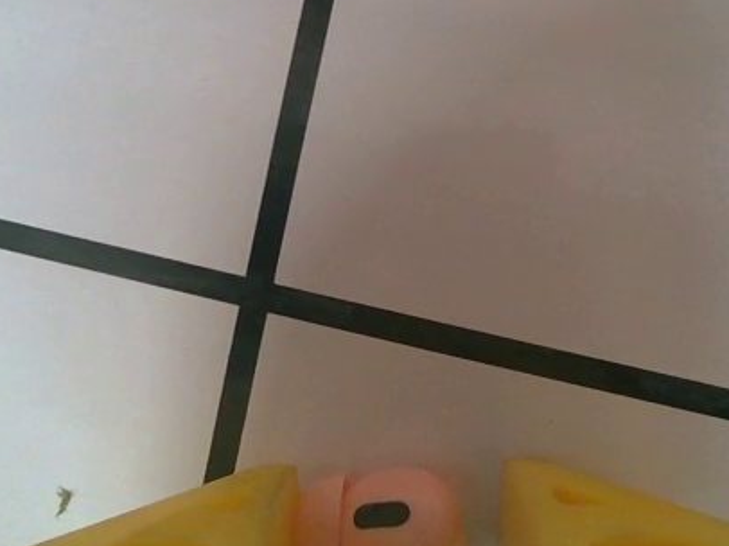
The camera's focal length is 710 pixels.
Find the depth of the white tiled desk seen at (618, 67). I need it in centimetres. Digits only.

8.9

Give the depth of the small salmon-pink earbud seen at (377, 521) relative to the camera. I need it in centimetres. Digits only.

8.7

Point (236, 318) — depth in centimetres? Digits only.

9.7

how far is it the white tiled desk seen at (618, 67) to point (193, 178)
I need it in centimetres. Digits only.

5.8

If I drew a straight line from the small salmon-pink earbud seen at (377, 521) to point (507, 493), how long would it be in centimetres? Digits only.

1.6

